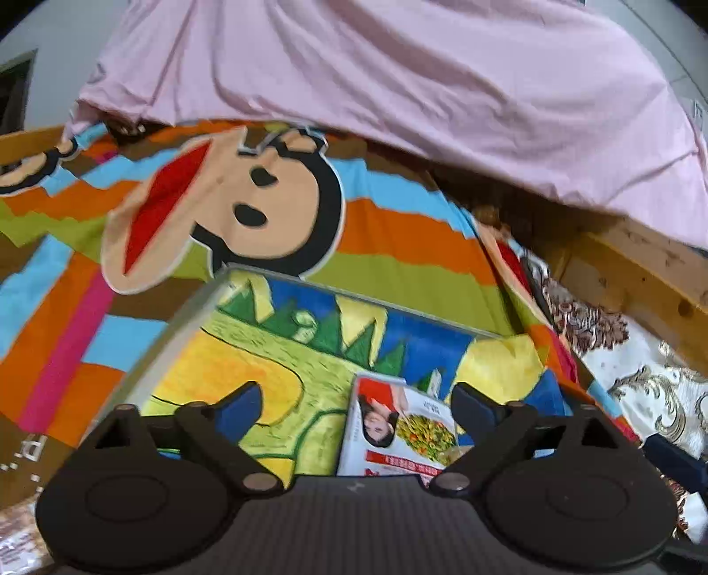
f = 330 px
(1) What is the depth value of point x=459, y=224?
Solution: Approximately 0.474 metres.
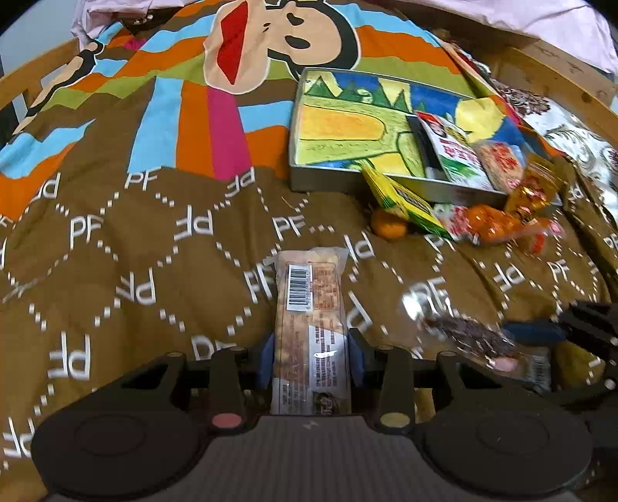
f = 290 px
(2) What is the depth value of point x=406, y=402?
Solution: Approximately 0.066 metres.
